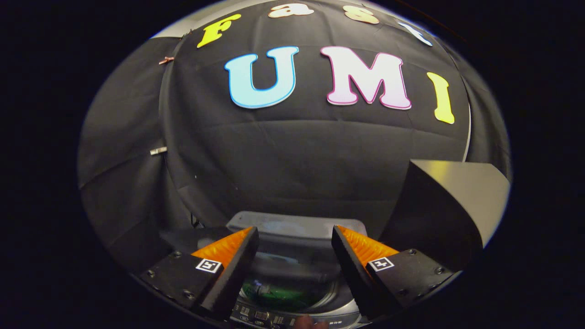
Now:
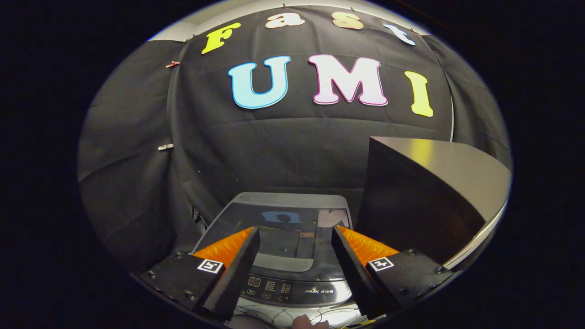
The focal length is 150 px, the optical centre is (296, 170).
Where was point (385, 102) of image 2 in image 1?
[408, 105]
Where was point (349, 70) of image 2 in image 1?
[369, 66]
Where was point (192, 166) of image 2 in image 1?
[188, 171]
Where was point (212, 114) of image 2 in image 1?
[207, 114]
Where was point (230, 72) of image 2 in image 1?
[227, 65]
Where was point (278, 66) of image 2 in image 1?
[284, 58]
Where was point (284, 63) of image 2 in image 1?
[291, 54]
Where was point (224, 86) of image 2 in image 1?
[220, 82]
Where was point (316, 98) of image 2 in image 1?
[330, 96]
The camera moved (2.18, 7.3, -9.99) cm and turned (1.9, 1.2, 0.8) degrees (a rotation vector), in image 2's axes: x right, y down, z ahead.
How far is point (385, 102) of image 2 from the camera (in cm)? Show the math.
In image 1: (408, 105)
Lens distortion: too large to triangulate
Estimated depth ≈ 53.9 cm
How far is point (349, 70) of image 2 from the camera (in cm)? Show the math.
In image 1: (369, 66)
Lens distortion: too large to triangulate
Estimated depth ≈ 50.5 cm
